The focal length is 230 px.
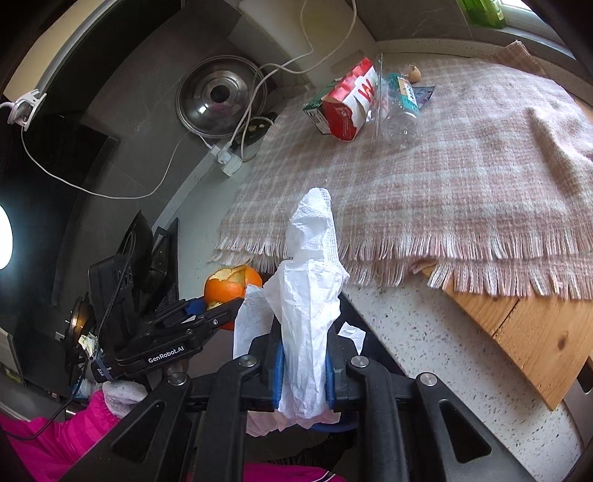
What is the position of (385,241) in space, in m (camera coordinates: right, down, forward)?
(0.079, -0.013, 0.198)

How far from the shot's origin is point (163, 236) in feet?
2.192

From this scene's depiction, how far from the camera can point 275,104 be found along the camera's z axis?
0.638 metres

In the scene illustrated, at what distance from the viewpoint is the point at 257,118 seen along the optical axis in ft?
1.855

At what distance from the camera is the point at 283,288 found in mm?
99

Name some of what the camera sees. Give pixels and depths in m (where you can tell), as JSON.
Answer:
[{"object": "eggshell", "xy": [414, 72]}, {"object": "steel lid", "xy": [219, 96], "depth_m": 0.552}, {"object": "wooden board", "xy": [534, 326]}, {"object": "crumpled white paper towel", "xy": [310, 308], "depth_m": 0.091}]

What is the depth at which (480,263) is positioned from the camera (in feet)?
0.441

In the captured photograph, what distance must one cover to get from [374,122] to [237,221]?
281 mm

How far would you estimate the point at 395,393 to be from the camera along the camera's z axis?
0.064 meters

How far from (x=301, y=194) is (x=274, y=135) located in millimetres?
262

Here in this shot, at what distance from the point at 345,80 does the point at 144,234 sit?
572 mm

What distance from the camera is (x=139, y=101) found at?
47.6 centimetres

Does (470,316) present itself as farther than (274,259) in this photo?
No

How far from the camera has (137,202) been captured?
2.148 ft

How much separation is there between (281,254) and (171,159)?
58.2cm

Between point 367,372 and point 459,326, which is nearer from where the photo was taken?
point 367,372

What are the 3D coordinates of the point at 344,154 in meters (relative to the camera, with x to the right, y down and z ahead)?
(0.066, -0.149, 0.304)

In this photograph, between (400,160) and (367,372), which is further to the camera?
(400,160)
